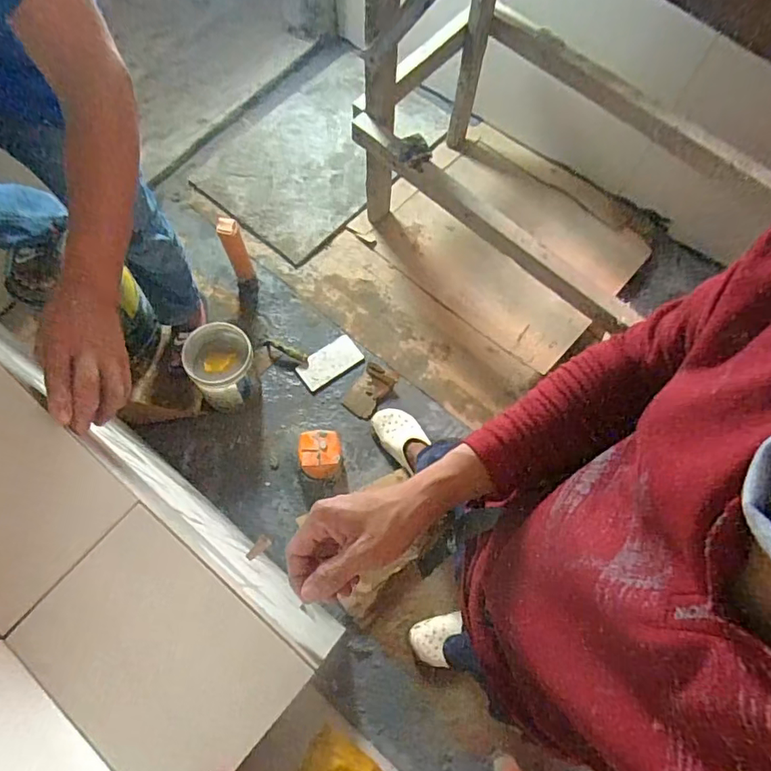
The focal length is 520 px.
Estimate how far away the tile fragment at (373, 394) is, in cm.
141.6
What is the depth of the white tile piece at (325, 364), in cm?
150.9
